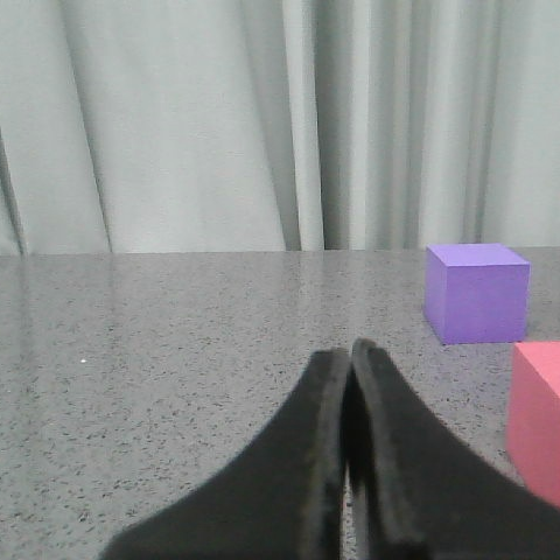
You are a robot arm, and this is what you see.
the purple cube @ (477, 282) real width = 79 millimetres
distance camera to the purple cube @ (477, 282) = 405 millimetres
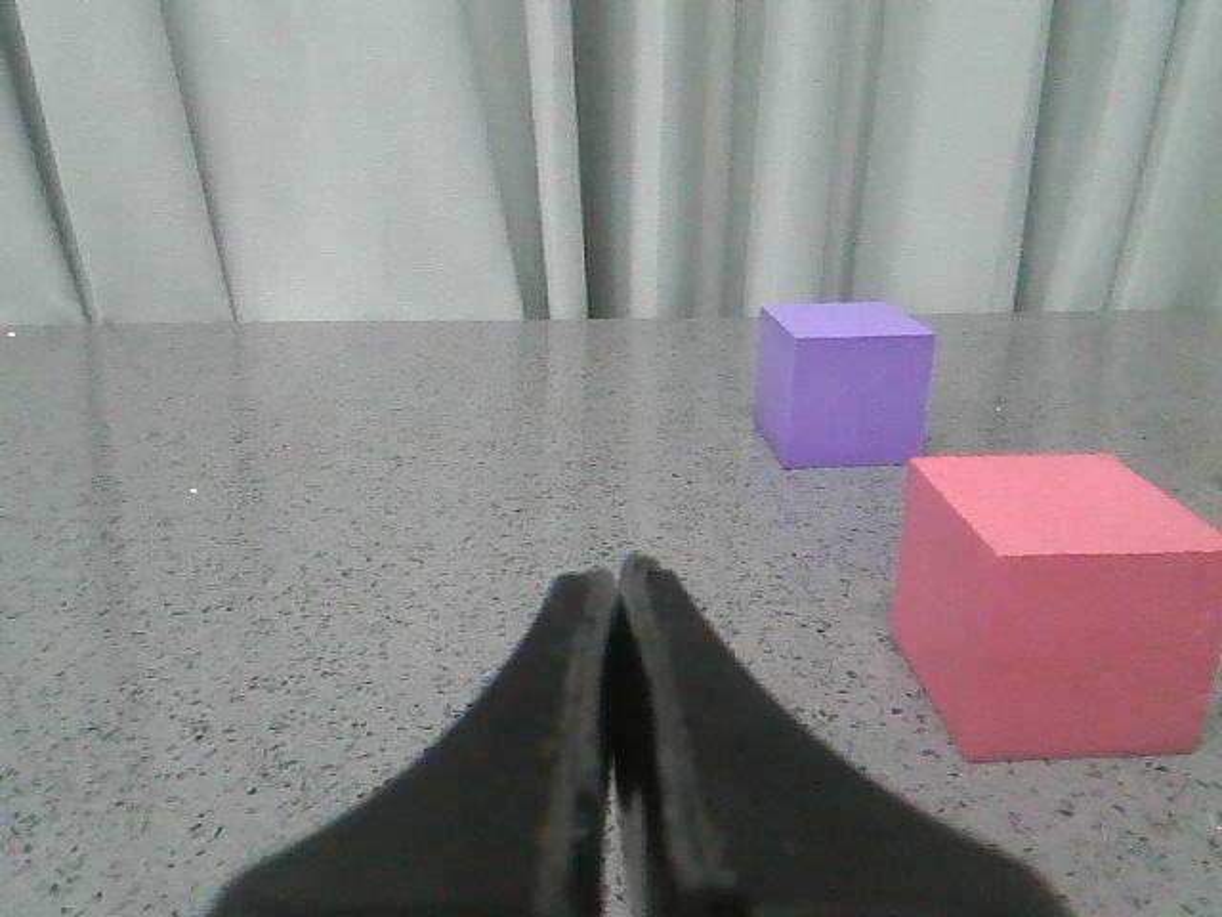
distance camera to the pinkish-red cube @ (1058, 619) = 225 millimetres
